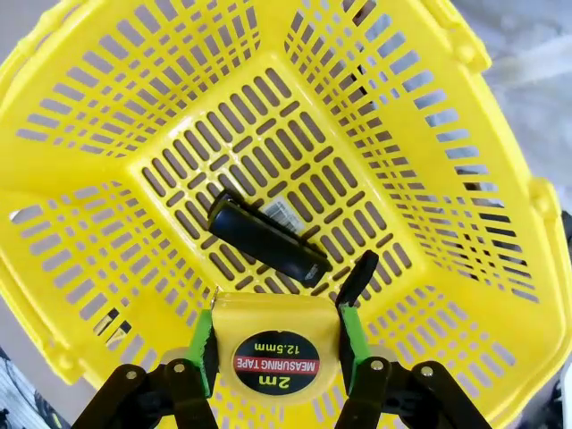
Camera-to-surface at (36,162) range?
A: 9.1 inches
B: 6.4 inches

B

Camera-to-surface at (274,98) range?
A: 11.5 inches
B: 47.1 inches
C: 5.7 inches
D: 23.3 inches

A

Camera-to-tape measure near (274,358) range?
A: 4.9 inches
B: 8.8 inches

A

